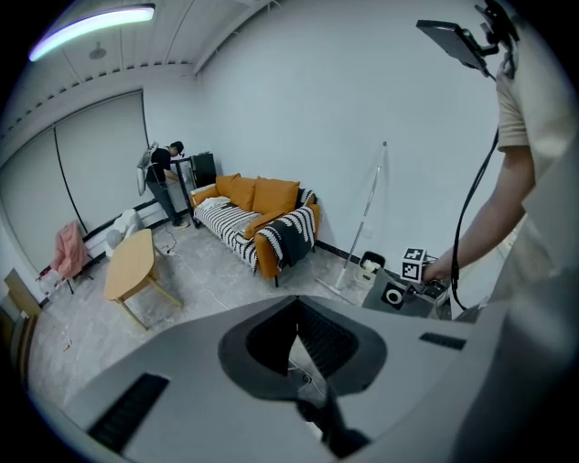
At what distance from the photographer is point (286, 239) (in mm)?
912

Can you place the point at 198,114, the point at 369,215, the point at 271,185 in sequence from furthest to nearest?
1. the point at 198,114
2. the point at 271,185
3. the point at 369,215

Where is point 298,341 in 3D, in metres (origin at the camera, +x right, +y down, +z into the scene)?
(0.055, 0.724, 0.771)

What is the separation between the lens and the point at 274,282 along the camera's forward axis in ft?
3.896

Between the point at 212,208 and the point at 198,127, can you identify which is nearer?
the point at 212,208

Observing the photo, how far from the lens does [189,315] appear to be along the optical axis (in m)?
0.896

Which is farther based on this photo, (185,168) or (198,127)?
(198,127)

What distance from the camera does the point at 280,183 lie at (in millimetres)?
1197

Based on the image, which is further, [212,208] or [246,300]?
[212,208]

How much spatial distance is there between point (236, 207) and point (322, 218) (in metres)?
1.018

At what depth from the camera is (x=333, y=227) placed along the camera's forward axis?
1293 millimetres

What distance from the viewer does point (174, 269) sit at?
51.16 inches

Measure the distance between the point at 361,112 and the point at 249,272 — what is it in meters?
1.603

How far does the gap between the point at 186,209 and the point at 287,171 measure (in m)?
2.389

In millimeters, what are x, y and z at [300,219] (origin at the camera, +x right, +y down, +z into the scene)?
(81, -91, 1014)

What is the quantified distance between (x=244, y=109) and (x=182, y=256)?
6.370 feet

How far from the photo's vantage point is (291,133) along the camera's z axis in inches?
43.92

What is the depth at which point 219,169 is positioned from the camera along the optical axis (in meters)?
2.292

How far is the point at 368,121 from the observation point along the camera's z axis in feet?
2.323

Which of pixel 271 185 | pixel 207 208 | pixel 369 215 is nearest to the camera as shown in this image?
pixel 369 215

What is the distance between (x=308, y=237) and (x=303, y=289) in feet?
1.451

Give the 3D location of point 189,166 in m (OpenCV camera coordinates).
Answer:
(-1.554, -0.996, 1.791)

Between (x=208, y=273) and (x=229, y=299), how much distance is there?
426 millimetres
